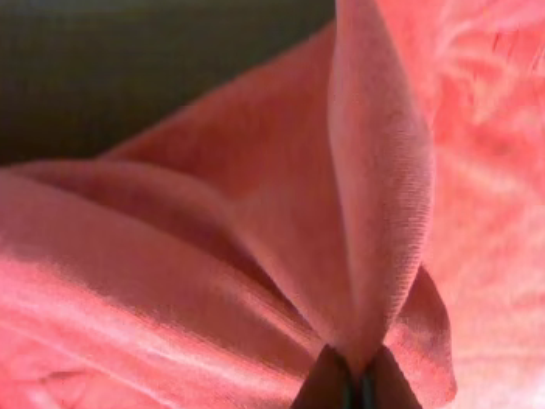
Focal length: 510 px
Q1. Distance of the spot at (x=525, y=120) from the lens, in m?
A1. 0.216

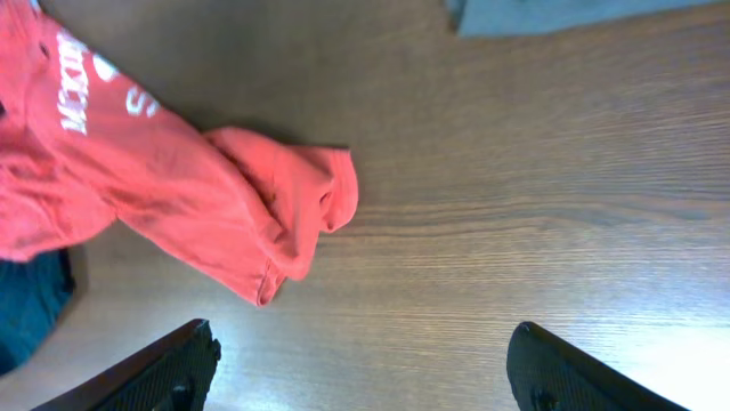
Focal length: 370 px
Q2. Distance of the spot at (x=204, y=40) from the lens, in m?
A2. 0.405

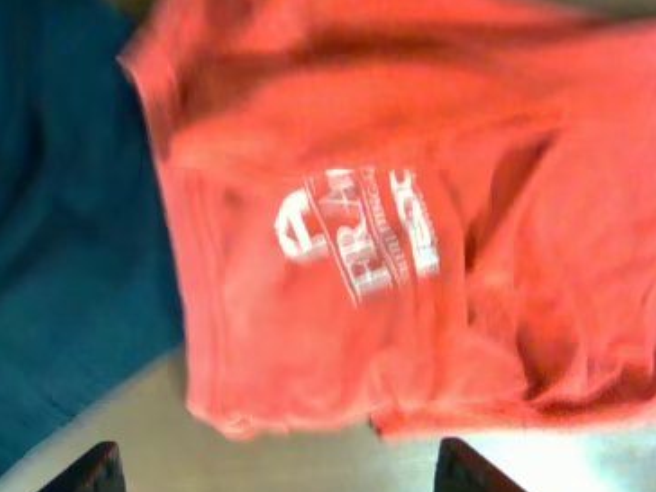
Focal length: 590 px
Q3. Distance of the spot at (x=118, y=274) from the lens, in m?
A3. 0.320

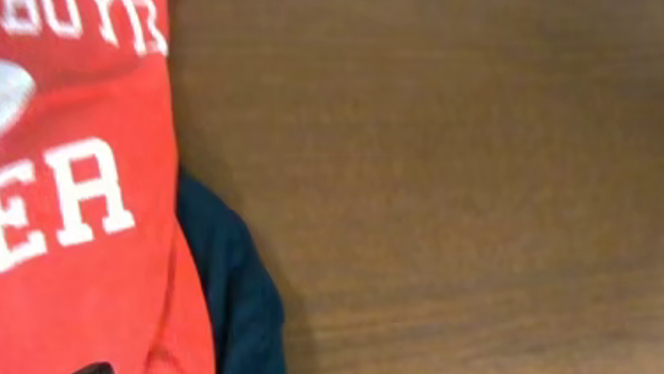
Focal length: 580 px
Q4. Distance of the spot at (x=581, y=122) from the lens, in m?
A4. 0.354

